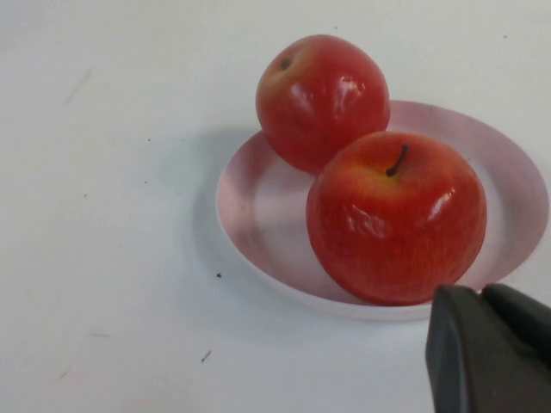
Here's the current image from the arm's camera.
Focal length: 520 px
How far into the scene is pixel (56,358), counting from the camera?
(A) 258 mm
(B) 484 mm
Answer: A
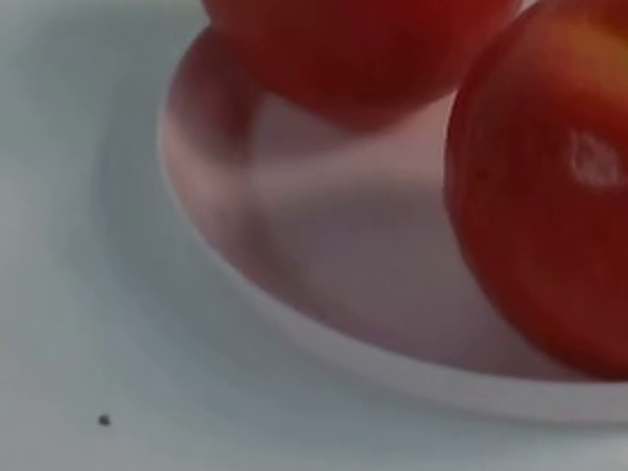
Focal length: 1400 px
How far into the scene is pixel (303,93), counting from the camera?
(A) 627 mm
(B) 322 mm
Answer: B
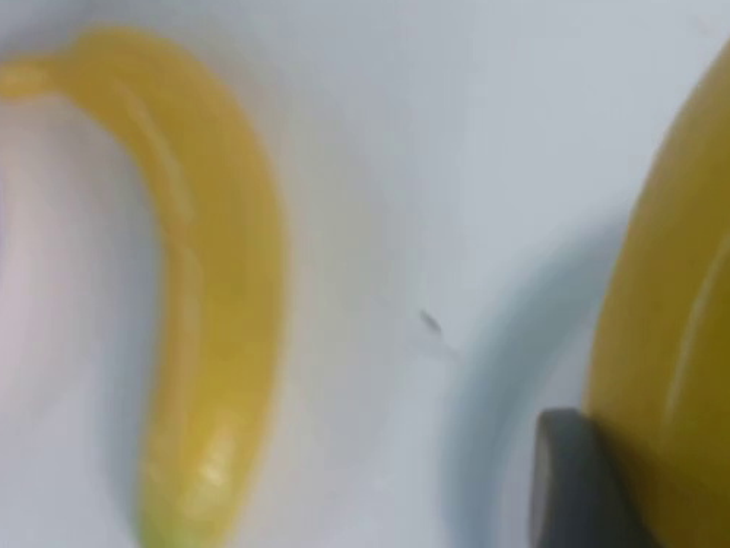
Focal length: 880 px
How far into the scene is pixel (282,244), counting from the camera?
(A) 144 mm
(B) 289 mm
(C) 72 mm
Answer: B
